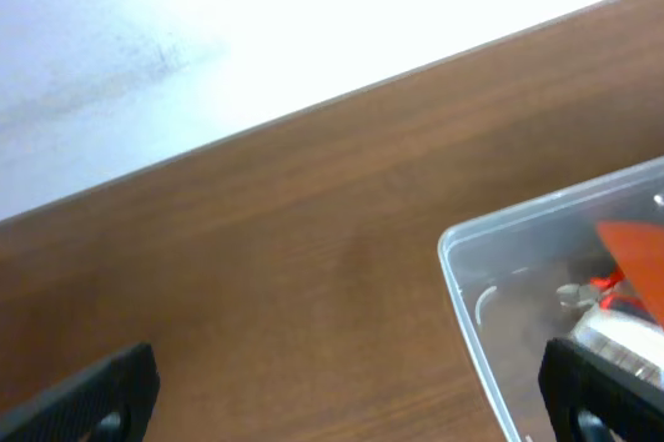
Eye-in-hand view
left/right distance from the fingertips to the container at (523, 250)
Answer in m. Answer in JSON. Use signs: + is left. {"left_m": -0.145}
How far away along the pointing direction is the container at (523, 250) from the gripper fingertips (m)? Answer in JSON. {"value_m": 0.225}
